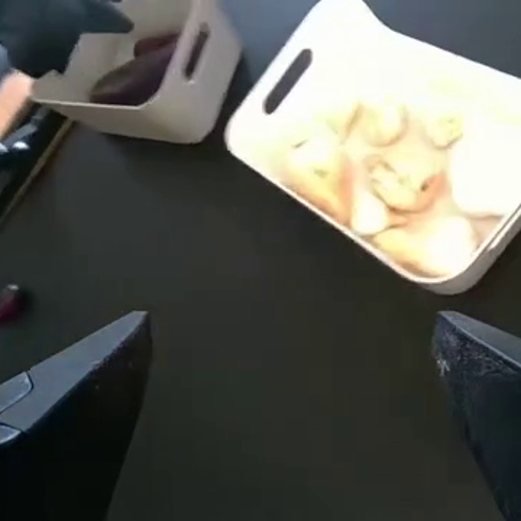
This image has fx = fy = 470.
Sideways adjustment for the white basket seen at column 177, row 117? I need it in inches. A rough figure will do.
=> About 4 inches left, I think.
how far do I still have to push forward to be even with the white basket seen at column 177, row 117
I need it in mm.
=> About 363 millimeters.
